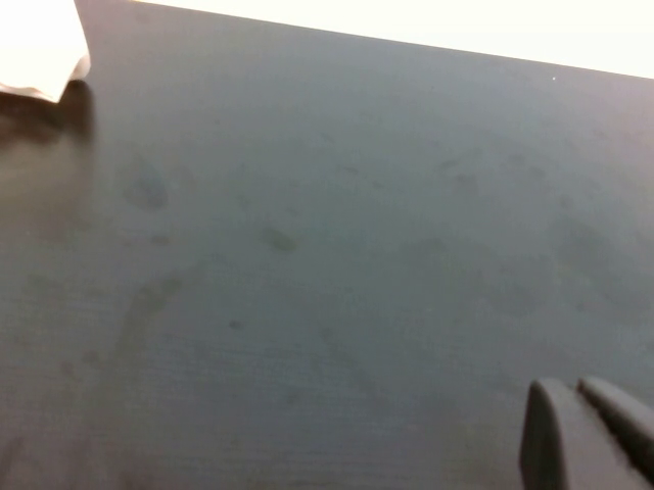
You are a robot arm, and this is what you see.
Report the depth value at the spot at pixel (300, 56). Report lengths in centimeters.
The distance from the camera to the spot at pixel (300, 56) is 48.1 centimeters.

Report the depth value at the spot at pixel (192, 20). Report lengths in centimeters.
The distance from the camera to the spot at pixel (192, 20) is 48.8 centimeters.

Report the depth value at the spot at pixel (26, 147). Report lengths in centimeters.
The distance from the camera to the spot at pixel (26, 147) is 33.8 centimeters.

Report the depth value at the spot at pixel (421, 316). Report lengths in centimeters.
The distance from the camera to the spot at pixel (421, 316) is 30.0 centimeters.

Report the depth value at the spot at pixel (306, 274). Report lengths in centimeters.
The distance from the camera to the spot at pixel (306, 274) is 30.7 centimeters.

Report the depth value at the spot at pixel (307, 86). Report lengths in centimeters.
The distance from the camera to the spot at pixel (307, 86) is 44.9 centimeters.

